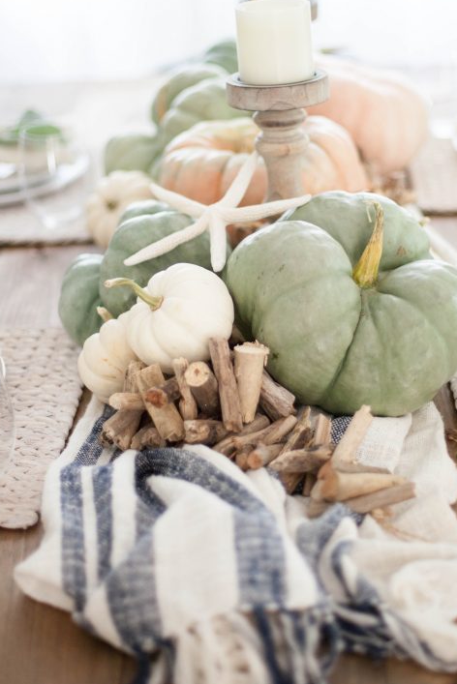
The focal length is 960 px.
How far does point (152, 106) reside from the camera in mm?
2076

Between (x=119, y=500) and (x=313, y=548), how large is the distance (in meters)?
0.21

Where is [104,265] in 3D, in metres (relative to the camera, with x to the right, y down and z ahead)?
(-0.17, -0.11, 1.34)

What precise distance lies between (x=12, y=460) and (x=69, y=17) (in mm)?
3378

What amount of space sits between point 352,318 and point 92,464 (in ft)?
1.16

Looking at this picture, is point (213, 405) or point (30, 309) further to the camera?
point (30, 309)

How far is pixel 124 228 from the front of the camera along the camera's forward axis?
1334 millimetres

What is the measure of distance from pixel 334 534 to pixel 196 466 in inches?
6.8

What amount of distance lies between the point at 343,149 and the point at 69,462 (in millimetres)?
831

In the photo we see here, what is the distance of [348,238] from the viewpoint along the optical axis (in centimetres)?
121

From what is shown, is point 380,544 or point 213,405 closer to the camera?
point 380,544

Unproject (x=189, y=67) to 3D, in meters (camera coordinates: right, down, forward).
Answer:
(-0.08, -0.59, 2.04)

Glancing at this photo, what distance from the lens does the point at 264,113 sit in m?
1.31

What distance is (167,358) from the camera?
45.4 inches

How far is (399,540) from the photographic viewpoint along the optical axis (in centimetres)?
100

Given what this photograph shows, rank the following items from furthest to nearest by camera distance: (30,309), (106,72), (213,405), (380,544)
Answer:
1. (106,72)
2. (30,309)
3. (213,405)
4. (380,544)

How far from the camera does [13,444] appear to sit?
117 cm

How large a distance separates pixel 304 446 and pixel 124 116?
1.53 meters

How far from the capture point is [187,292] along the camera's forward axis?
1146mm

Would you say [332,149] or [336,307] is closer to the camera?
[336,307]

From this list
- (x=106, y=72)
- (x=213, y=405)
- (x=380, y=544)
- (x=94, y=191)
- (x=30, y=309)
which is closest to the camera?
(x=380, y=544)

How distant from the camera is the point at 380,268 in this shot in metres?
1.21

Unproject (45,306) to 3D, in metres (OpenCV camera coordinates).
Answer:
(-0.30, -0.06, 1.61)
